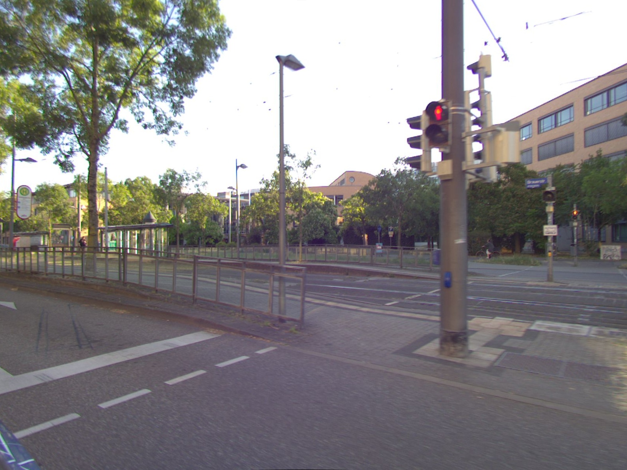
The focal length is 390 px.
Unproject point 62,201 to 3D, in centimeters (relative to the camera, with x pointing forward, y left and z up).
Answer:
(4388, 2855, 375)

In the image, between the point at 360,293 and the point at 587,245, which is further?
the point at 587,245

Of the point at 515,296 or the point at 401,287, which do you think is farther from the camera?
the point at 401,287

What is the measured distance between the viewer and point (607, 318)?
7080mm

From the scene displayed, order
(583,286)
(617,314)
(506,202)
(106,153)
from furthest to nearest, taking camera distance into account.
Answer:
(506,202) > (106,153) > (583,286) > (617,314)

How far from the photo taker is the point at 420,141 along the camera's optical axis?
5.17m

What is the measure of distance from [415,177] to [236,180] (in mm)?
14128

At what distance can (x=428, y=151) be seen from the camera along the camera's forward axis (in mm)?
5221

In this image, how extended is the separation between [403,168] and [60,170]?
936 inches

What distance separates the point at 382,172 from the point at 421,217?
4.77 metres

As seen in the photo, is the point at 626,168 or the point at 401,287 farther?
the point at 626,168

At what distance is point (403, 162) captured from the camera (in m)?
31.4

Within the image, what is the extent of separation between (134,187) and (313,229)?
24314mm

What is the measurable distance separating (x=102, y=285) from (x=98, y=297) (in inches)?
34.8

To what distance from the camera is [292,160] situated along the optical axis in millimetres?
20244

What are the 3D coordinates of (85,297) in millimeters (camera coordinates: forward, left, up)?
(9743, 5767, -1536)

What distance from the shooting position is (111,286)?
9933mm

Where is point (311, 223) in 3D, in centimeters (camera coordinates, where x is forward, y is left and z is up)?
(4739, 26, 134)

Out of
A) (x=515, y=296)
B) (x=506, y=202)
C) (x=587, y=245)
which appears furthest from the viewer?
(x=587, y=245)

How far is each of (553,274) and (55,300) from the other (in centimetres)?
2005

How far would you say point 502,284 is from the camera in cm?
1315

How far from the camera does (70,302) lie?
9.80 meters

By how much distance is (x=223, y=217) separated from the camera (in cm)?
4636
